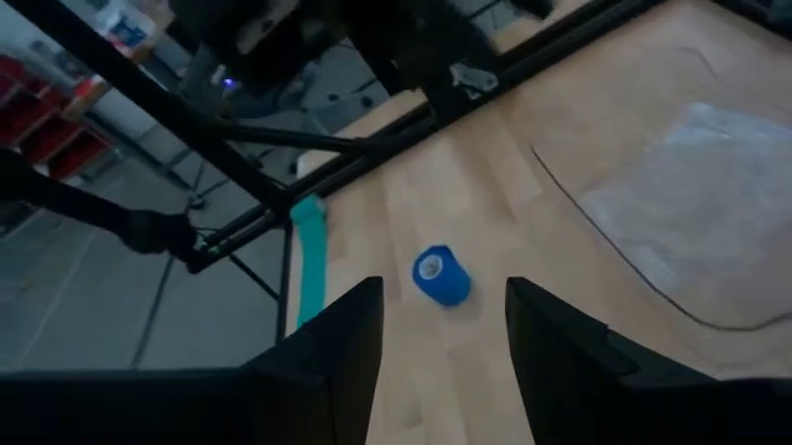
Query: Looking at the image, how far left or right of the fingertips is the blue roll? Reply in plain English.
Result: For the blue roll: 35 mm right.
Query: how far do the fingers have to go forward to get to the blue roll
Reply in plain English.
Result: That'd be 297 mm.
